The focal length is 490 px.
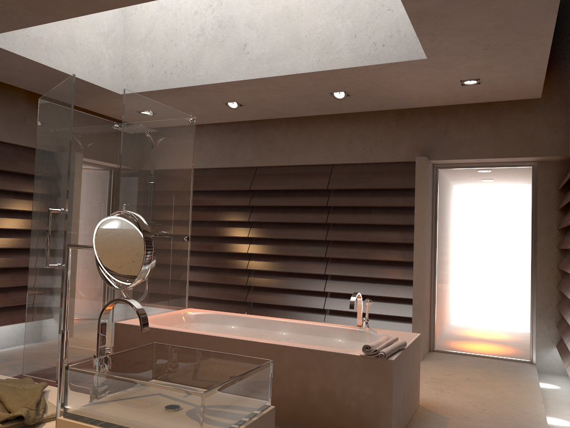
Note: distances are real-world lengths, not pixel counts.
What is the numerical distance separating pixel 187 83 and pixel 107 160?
1057 millimetres

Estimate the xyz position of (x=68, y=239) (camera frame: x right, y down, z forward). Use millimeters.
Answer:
(-1873, 224, 4265)

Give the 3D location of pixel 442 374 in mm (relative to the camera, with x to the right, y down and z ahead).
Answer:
(1384, 1408, 4329)

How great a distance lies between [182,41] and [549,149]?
359 centimetres

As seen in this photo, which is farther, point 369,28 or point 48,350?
point 369,28

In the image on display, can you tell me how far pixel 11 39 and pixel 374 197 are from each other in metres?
3.61

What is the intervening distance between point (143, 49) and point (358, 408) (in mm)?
3786

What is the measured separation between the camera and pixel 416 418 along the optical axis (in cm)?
322

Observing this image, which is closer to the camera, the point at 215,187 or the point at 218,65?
the point at 218,65

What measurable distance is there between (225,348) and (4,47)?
281 centimetres

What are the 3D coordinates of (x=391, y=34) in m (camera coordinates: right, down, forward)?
(0.81, -1.36, 3.76)

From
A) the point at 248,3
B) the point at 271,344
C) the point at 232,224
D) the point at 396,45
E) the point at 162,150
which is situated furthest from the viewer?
the point at 232,224

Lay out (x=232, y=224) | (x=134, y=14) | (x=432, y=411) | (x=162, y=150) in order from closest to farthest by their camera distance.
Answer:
(x=432, y=411) → (x=162, y=150) → (x=134, y=14) → (x=232, y=224)

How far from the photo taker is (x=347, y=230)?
5.42m

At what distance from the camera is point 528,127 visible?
15.6ft

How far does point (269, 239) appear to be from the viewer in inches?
231

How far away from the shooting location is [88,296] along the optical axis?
14.7 ft

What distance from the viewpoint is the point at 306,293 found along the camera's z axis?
18.4 ft

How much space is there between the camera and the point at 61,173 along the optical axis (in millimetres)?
3401

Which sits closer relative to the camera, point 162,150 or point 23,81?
point 162,150

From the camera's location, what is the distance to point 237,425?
1.18 meters

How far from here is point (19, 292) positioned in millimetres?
5034

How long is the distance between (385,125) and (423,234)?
129cm
